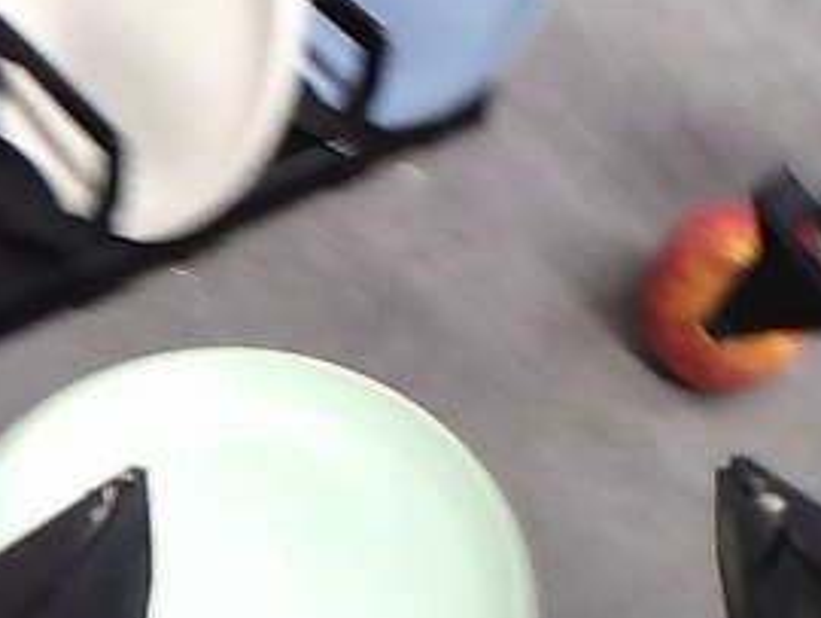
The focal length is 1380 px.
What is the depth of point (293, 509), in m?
0.52
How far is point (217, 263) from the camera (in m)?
0.61
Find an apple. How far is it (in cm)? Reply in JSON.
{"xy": [713, 245], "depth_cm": 57.5}
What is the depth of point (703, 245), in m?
0.58
